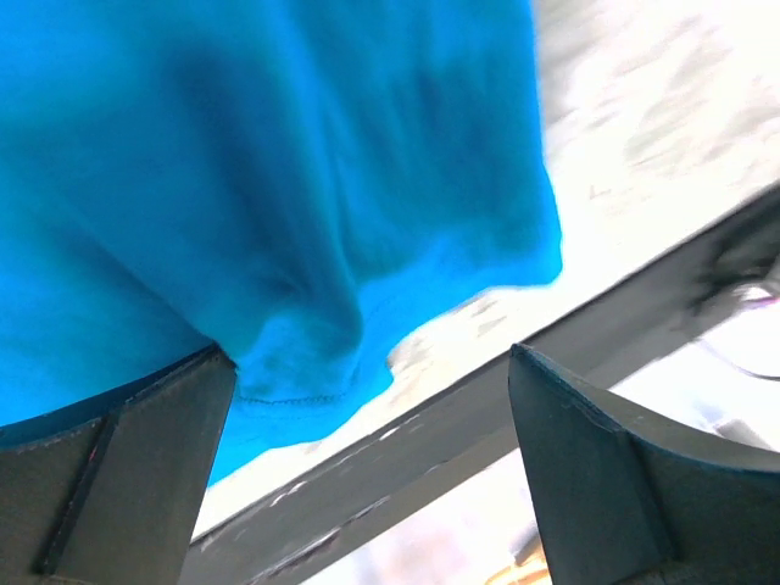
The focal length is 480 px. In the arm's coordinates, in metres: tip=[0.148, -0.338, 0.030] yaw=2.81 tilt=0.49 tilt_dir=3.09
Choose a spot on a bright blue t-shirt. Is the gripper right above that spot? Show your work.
Bright blue t-shirt: at (283, 182)
Spot straight below the gripper: (358, 335)
Offset right in the picture ~ -0.015 m
Offset up in the picture ~ 0.056 m
Picture right, in the arm's axes = (cos(yaw), sin(yaw)) = (cos(2.81), sin(2.81)) = (-0.946, 0.326)
Picture up, in the arm's axes = (-sin(yaw), cos(yaw)) = (-0.326, -0.946)
Move = offset right * picture right + offset up * picture up = -0.015 * (-0.946, 0.326) + 0.056 * (-0.326, -0.946) = (-0.004, -0.058) m
Target = tip + move = (0.148, -0.338) + (-0.004, -0.058) = (0.144, -0.396) m
Distance to move = sqrt((-0.004)**2 + (-0.058)**2) = 0.058 m
Lined up (within 0.02 m)? 0.058 >= 0.02, so no
